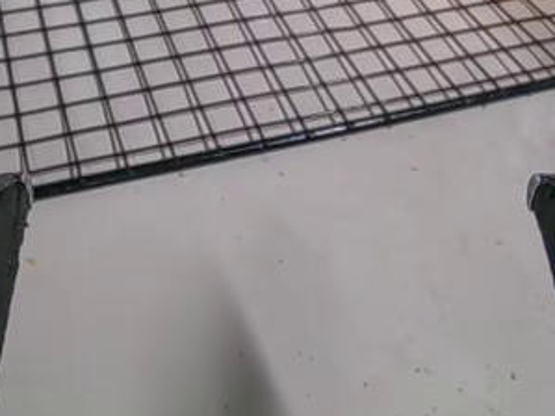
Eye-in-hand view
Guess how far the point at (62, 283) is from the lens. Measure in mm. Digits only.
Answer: 171
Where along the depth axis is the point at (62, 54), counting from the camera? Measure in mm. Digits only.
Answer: 221
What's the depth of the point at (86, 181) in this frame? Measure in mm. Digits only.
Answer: 190
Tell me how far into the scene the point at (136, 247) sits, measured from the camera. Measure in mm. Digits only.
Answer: 179
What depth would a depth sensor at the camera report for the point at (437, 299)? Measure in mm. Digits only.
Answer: 178
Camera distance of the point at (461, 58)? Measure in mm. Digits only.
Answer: 236
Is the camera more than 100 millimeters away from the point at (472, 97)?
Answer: yes
